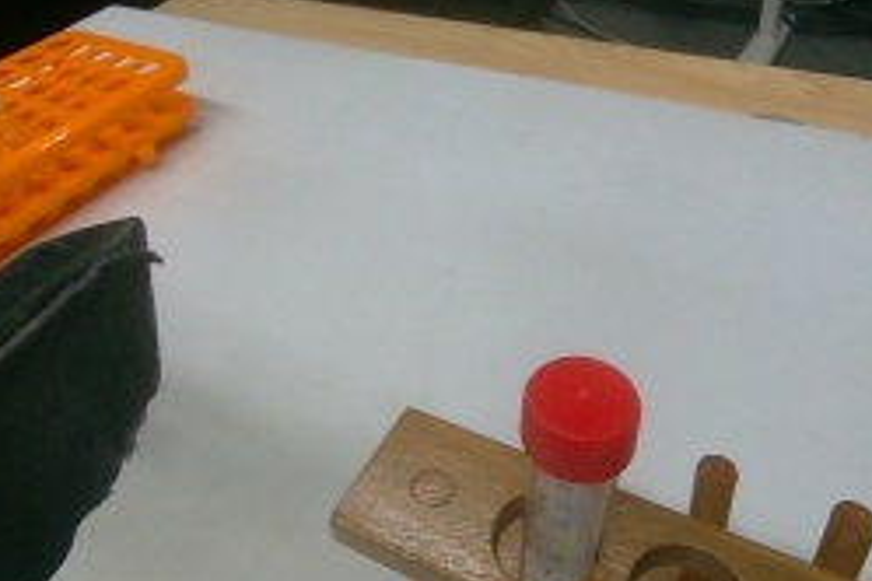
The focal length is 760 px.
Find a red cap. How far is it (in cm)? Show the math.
Location: (579, 407)
Edges: (581, 358), (581, 481)
Apparent size = 481 - 358 = 123 px
Real size: about 2.1 cm
Depth = focal length * real size / apparent size = 760 * 2.1 / 123 = 13.0 cm
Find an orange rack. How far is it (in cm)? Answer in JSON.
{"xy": [64, 117], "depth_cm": 40.8}
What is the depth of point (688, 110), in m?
0.44
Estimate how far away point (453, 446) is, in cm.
18.0
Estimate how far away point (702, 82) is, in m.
0.49
